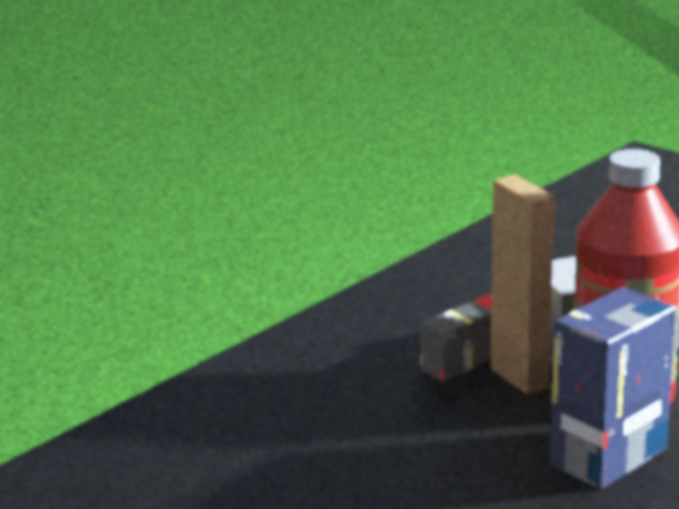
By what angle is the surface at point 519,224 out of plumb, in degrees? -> 0
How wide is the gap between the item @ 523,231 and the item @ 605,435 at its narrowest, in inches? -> 2.5
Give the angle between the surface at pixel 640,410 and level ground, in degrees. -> 90
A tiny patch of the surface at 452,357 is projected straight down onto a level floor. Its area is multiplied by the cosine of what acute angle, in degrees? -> 90
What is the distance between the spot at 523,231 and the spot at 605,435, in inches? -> 5.9
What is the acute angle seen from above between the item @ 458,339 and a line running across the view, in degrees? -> 39
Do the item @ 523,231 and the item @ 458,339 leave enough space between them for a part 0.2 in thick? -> Yes
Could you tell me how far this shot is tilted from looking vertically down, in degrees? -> 66
